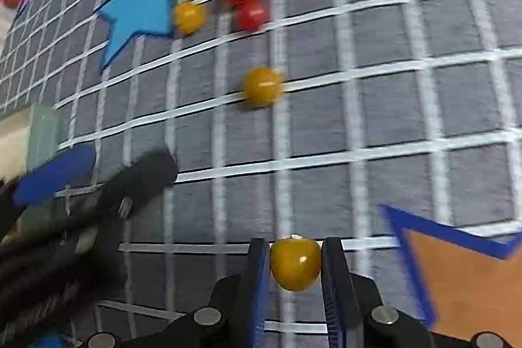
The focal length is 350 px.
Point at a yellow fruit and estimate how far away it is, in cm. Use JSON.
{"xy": [293, 257], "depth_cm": 12.3}
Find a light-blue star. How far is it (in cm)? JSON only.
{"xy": [139, 9], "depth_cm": 25.8}
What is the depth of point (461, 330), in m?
0.139
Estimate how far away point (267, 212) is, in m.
0.184
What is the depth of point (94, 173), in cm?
24.2
